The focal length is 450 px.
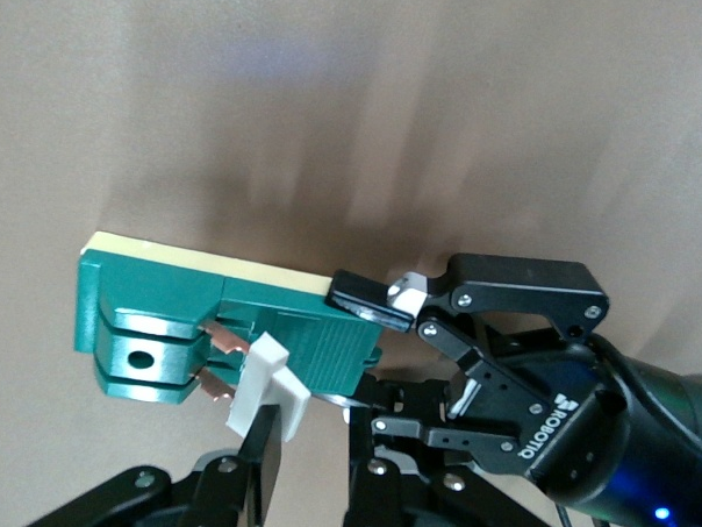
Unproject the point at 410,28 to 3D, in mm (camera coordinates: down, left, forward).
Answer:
(-87, -22, 166)

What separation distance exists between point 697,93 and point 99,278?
25.7 centimetres

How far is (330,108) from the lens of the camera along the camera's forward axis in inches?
6.85

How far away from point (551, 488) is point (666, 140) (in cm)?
16.5

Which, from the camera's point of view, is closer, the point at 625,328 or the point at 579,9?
the point at 579,9

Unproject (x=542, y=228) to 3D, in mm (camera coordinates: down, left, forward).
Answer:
(-17, -91, 214)

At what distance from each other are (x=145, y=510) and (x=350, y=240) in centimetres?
12.8

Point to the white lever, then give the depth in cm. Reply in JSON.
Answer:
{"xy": [262, 382], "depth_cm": 15.4}

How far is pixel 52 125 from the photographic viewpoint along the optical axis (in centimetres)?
16.0

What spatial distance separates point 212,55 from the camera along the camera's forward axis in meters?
0.159

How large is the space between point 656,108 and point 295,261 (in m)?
0.171

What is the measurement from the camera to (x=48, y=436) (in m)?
0.219

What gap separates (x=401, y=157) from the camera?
187mm

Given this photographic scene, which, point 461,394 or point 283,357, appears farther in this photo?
point 461,394

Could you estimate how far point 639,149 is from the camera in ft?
0.670

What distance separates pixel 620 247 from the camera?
0.227m

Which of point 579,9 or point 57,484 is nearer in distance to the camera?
point 579,9

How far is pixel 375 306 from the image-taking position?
0.183 m
